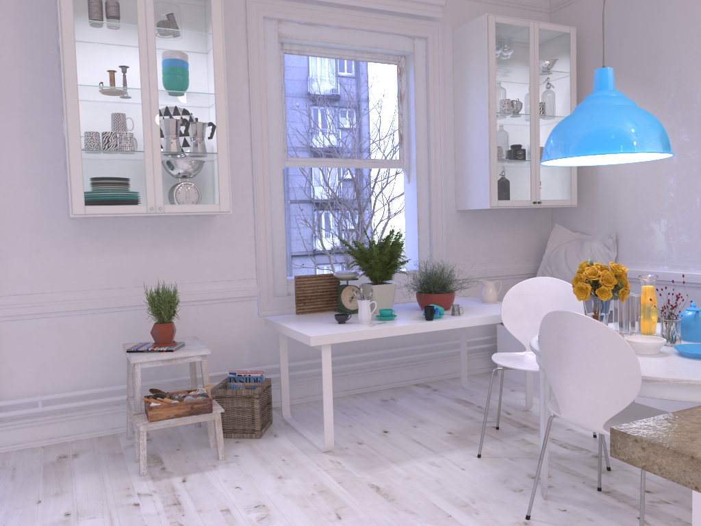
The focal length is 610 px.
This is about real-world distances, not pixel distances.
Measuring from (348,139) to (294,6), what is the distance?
3.06ft

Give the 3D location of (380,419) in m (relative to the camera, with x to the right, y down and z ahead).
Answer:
(0.18, 0.92, 3.59)

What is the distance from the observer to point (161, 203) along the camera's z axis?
3.22 m

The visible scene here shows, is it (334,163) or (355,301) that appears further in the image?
(334,163)

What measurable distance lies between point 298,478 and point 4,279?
6.27 ft

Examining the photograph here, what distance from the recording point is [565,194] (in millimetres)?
4461

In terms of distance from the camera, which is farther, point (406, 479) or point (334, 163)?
point (334, 163)

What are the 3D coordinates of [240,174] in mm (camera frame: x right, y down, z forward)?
(-687, -555, 3799)

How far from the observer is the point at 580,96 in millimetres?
4600

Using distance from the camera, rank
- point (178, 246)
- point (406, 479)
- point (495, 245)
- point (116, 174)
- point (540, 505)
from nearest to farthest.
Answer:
point (540, 505) < point (406, 479) < point (116, 174) < point (178, 246) < point (495, 245)

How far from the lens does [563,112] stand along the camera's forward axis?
4.42 meters

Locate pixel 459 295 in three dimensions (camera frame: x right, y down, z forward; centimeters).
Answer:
(82, 24, 457)

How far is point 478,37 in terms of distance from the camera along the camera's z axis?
4178mm

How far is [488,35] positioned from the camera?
4098mm

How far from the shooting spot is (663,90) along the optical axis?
398 centimetres

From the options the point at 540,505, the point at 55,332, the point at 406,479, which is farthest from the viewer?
the point at 55,332

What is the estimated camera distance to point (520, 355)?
3.23 metres

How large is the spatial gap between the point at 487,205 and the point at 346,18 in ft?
5.16

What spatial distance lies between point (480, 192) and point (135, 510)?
2925mm

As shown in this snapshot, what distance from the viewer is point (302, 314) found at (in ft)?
12.1

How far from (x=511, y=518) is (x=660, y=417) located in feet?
5.26

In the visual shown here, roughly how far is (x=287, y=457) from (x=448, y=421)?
1.01m

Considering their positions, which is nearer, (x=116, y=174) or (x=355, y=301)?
(x=116, y=174)
